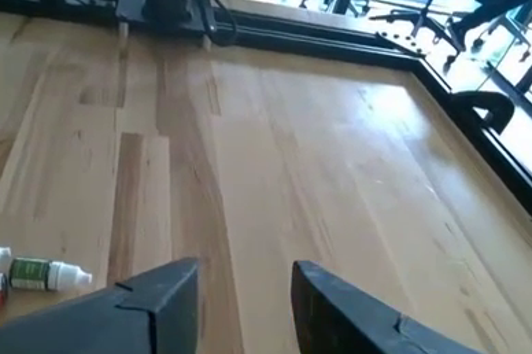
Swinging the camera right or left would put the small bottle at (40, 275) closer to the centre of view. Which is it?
left
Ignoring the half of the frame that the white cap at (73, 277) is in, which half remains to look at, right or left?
right
